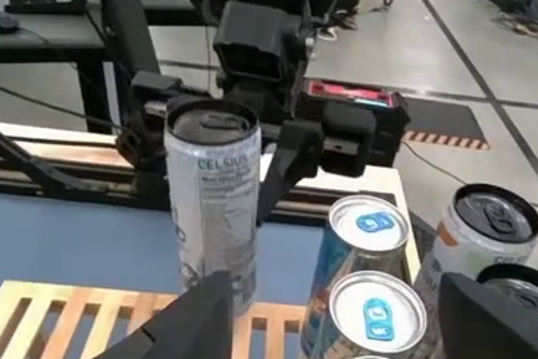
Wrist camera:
Prompt: Quick one: in the image, is the tall white can @ (212,127) down or up from the matching can @ (375,315)?
Response: Up

Prompt: one word, left or right: which side of the matching can @ (375,315) is the tall white can @ (212,127) on in the picture?
Response: Left

